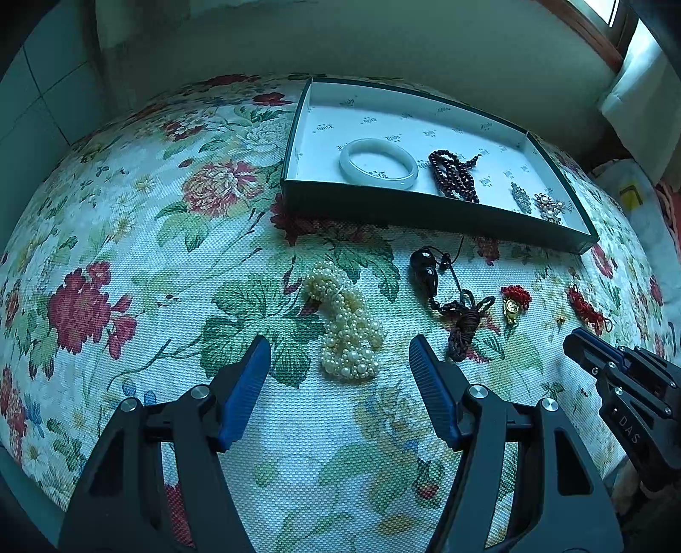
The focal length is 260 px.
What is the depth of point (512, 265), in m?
0.185
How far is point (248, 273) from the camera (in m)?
0.155
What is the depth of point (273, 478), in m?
0.099
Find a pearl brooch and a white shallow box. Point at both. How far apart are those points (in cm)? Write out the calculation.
Pearl brooch: at (356, 334), depth ≈ 12.7 cm
White shallow box: at (336, 112), depth ≈ 26.5 cm
Gap in the image plane ≈ 22.0 cm
Depth gap = 26.5 − 12.7 = 13.8 cm
Total distance = √(gap in the image plane² + depth gap²) = √(22.0² + 13.8²) = 26.0 cm
